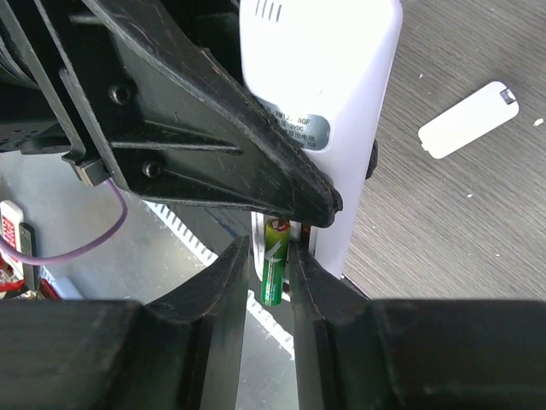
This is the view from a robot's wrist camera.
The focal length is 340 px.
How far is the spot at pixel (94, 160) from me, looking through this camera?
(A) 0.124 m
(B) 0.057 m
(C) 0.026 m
A

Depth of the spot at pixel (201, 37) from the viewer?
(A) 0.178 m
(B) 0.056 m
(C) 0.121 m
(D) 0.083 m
C

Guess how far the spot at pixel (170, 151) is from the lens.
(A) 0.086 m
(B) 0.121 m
B

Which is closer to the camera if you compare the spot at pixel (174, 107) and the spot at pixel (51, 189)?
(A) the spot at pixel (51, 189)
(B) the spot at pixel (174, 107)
B

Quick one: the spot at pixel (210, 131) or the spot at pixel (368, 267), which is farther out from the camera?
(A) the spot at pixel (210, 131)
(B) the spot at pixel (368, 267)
B

